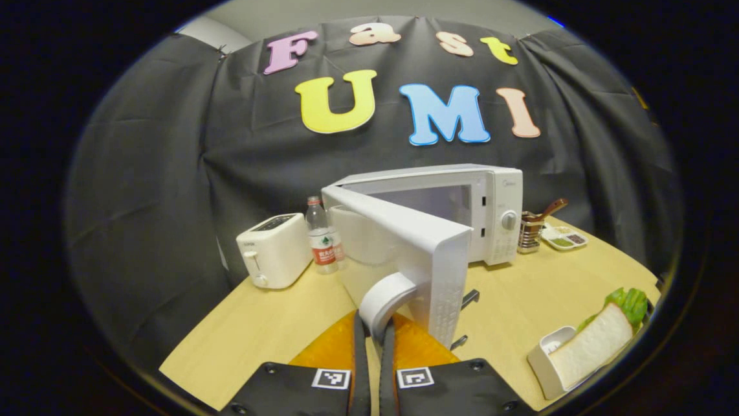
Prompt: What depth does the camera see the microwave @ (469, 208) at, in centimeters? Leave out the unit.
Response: 42.9

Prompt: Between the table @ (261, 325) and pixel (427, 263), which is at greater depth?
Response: table @ (261, 325)

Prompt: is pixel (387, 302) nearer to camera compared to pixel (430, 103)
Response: yes

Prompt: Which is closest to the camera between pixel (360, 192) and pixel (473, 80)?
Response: pixel (360, 192)

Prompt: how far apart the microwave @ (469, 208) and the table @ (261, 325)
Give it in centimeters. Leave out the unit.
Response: 55.7

